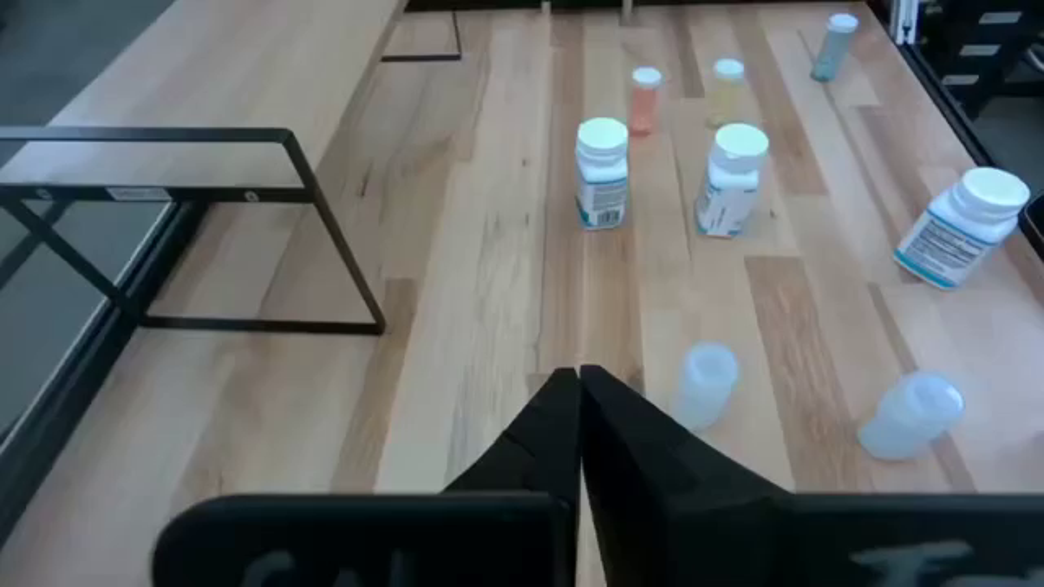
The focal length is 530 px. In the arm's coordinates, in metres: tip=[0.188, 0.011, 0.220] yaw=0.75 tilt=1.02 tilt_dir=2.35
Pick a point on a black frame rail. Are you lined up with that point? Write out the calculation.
Black frame rail: at (17, 193)
Spot straight below the gripper: below the picture
Offset right in the picture ≈ -0.313 m
Offset up in the picture ≈ 0.183 m
Picture right, in the arm's axes = (cos(yaw), sin(yaw)) = (cos(0.75), sin(0.75)) = (0.732, 0.682)
Picture up, in the arm's axes = (-sin(yaw), cos(yaw)) = (-0.682, 0.732)
Move = offset right * picture right + offset up * picture up = -0.313 * (0.732, 0.682) + 0.183 * (-0.682, 0.732) = (-0.354, -0.080) m
Target = tip + move = (0.188, 0.011) + (-0.354, -0.080) = (-0.166, -0.069) m
Distance to move = sqrt((-0.354)^2 + (-0.080)^2) = 0.363 m
Lined up (within 0.02 m)? 0.363 >= 0.02, so no
